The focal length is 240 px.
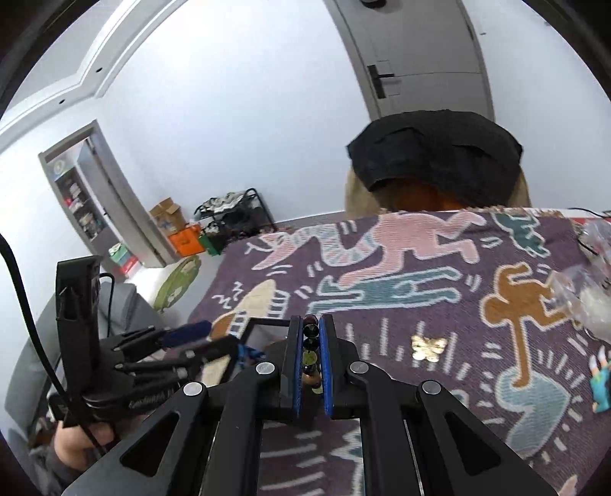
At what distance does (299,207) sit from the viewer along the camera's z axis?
6.276ft

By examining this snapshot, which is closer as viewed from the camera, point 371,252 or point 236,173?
point 371,252

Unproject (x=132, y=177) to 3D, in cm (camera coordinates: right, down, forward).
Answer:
(-197.3, -95.7, 195.2)

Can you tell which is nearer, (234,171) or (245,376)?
(245,376)

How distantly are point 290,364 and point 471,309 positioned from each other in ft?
0.890

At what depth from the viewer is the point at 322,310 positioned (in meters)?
0.342

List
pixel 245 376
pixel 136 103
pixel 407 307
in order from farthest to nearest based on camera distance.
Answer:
pixel 136 103
pixel 407 307
pixel 245 376

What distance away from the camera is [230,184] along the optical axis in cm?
187.9

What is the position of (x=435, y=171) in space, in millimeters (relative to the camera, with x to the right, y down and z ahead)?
(315, -229, 497)

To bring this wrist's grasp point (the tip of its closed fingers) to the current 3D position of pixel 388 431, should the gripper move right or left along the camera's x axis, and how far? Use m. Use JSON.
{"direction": "right", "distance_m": 0.021}

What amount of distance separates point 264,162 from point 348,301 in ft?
5.361

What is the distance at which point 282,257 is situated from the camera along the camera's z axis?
1.567 ft

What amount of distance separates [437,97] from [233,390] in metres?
1.674

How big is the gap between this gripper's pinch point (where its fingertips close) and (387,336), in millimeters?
181

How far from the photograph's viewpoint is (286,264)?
45.6 centimetres

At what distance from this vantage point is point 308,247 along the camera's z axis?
1.532ft

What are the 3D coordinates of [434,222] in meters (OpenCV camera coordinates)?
(0.219, -0.070, 0.366)

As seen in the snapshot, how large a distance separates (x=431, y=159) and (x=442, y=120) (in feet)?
0.408

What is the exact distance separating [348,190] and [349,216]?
7.1 cm

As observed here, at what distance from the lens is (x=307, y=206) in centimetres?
189.0

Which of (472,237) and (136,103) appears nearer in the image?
(472,237)

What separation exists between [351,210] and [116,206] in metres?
2.867

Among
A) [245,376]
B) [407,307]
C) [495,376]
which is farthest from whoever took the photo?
[407,307]

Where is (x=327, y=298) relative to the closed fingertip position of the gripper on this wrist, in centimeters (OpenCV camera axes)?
(2.6, 1.8, 22.7)

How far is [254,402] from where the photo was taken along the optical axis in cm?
6.3

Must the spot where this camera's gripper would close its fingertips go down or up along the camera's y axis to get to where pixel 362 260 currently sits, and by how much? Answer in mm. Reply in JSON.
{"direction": "up", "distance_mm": 41}

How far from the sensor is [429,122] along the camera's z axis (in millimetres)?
470
